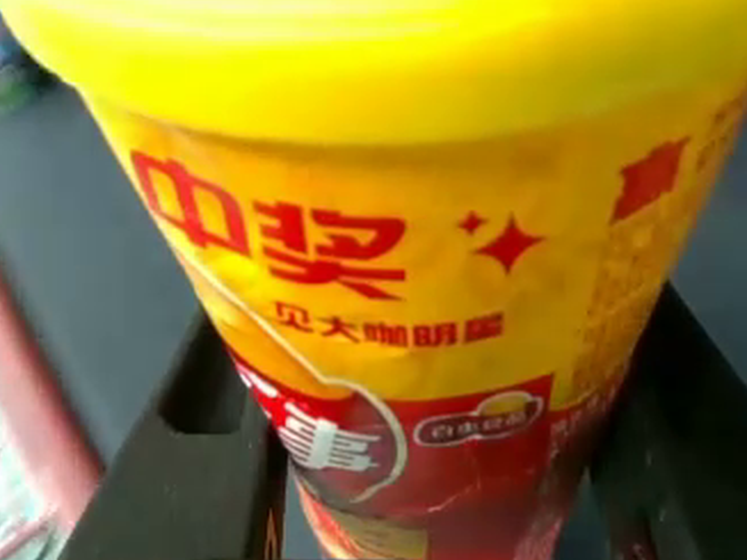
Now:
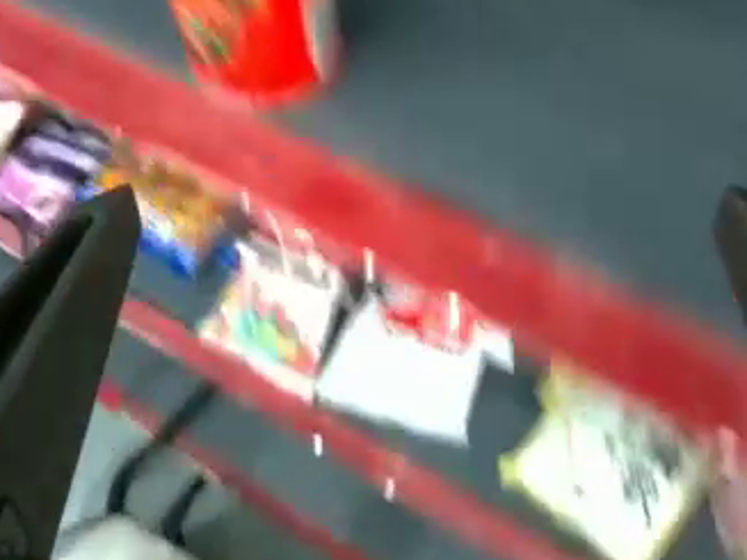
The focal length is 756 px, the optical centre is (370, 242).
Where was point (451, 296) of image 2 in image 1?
out of view
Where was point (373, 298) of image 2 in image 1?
out of view
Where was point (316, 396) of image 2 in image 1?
out of view
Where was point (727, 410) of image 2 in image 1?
out of view
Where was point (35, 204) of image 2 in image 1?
hidden
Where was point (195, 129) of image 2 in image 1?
out of view
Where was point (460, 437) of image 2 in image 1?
out of view
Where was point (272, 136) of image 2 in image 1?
out of view
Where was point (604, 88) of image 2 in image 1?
out of view
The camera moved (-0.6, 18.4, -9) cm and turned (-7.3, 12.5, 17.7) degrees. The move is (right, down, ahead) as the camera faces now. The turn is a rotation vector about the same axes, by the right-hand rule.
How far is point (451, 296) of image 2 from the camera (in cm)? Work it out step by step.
Same point in image 1: out of view, so can't triangulate
Depth ≈ 29.2 cm
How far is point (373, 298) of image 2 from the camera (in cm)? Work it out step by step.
Same point in image 1: out of view, so can't triangulate
Depth ≈ 70.8 cm
